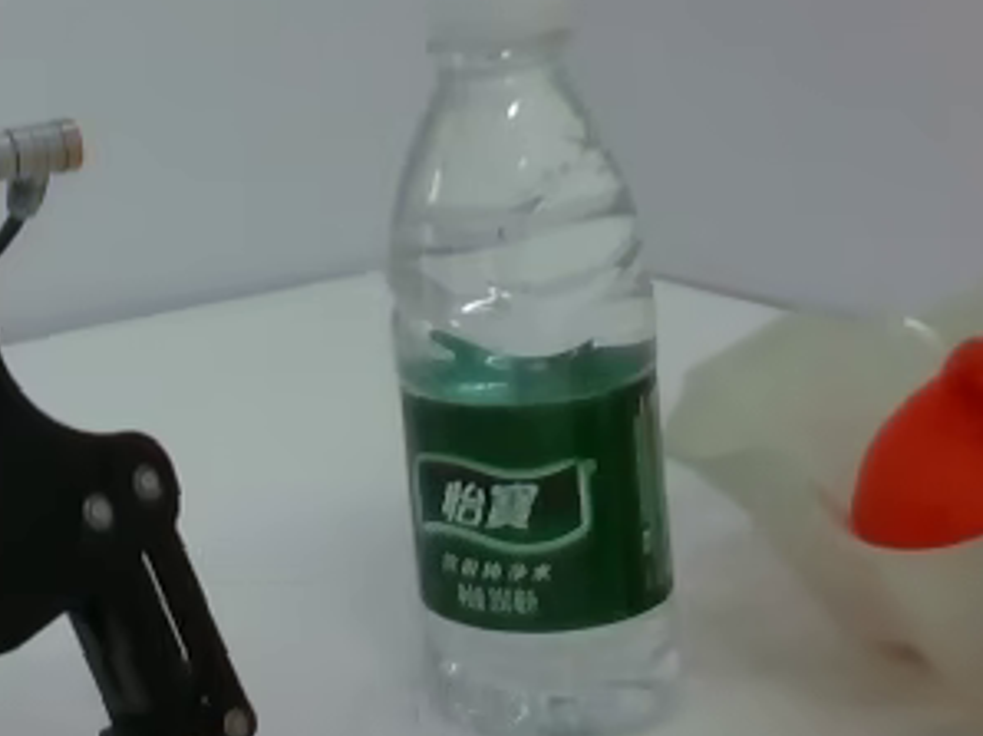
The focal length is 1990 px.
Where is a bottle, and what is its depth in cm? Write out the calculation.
Location: (532, 384)
Edges: (397, 361), (654, 338)
Apparent size = √((654 − 397)² + (361 − 338)²) = 258 px
Actual size ≈ 5.7 cm
Distance = focal length × actual size / apparent size = 1990 × 5.7 / 258 = 44.0 cm
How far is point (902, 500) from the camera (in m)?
0.472
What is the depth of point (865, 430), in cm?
54.5
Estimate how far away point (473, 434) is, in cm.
44.0
